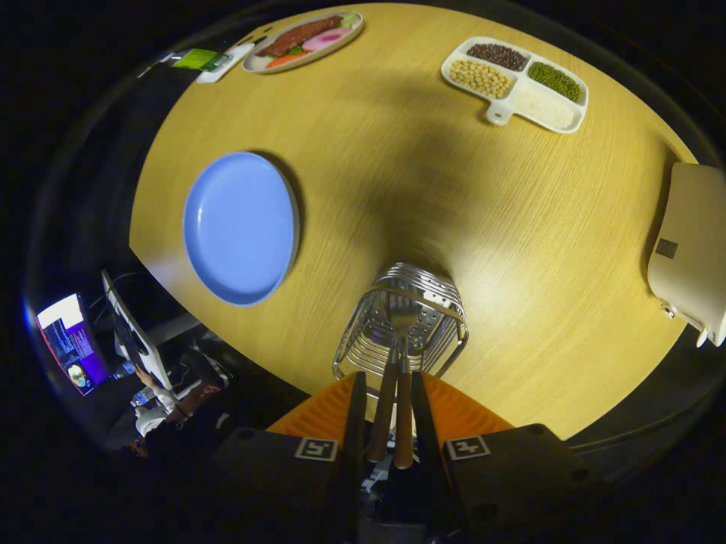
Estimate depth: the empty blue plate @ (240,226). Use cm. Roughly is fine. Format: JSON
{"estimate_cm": 29}

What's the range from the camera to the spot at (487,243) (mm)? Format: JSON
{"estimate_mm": 212}

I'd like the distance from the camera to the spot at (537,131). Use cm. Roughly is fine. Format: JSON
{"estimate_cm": 16}

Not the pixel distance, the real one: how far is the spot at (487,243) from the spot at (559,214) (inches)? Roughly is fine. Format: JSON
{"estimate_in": 3}

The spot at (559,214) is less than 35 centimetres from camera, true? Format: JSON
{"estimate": true}

